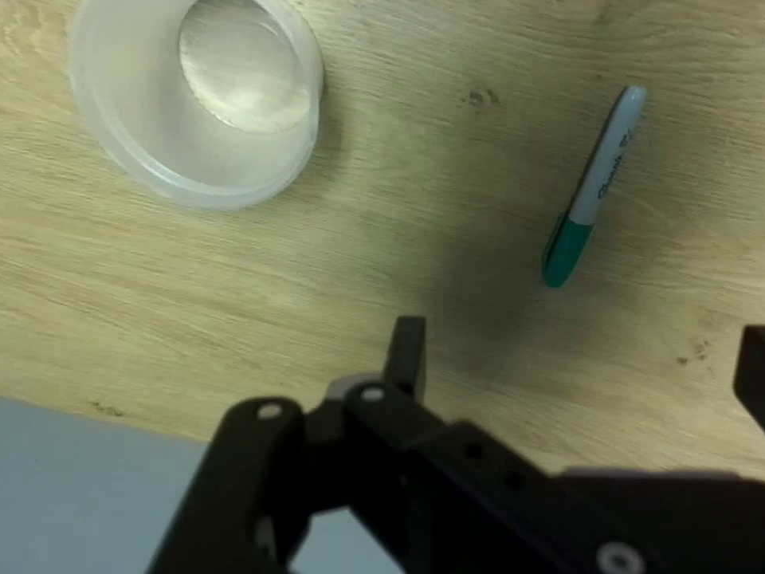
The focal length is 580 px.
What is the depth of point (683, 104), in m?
0.352
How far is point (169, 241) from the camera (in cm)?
41.3
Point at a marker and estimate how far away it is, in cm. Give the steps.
Location: (570, 233)
Opposite edges: (547, 286), (638, 86)
Apparent size = √((638 − 547)² + (286 − 86)²) = 220 px
Real size ≈ 13.9 cm
Depth = focal length × real size / apparent size = 580 × 13.9 / 220 = 36.6 cm
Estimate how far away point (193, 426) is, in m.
0.508
